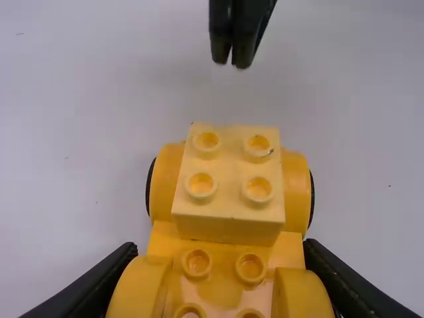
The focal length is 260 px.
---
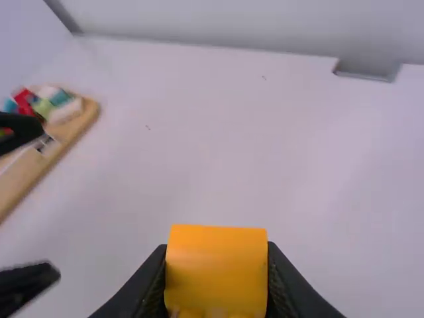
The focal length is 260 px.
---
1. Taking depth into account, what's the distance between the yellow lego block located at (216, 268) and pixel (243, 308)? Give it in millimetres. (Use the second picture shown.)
15 mm
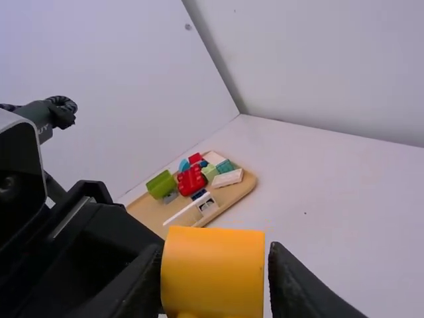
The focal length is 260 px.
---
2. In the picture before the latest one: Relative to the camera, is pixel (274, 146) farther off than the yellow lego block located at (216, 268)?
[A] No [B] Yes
B
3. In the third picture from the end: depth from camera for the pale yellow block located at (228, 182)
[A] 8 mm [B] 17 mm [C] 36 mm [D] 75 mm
D
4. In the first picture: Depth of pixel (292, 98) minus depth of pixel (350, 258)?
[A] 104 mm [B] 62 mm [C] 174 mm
B
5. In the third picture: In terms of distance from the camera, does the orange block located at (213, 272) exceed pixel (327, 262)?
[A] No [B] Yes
A
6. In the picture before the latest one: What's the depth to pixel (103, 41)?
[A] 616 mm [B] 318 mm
A
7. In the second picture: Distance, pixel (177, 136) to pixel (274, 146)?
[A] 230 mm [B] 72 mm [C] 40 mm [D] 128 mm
D
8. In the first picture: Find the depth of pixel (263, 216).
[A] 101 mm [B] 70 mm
B
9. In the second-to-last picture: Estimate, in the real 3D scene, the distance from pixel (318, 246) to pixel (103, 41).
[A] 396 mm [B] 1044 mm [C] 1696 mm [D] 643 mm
D
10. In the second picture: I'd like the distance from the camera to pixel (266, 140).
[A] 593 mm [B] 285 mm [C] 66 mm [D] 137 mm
B
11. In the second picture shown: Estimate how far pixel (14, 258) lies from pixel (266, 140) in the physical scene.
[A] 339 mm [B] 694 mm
A
